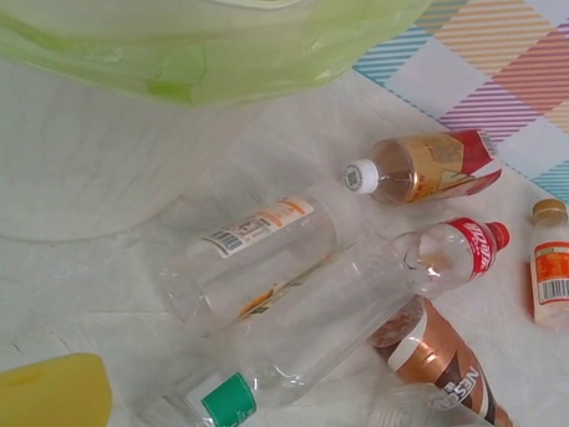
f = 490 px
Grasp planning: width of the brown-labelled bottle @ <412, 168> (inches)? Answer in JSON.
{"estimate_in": 2.3}
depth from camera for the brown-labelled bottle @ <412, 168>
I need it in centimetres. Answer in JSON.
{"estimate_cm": 43.6}
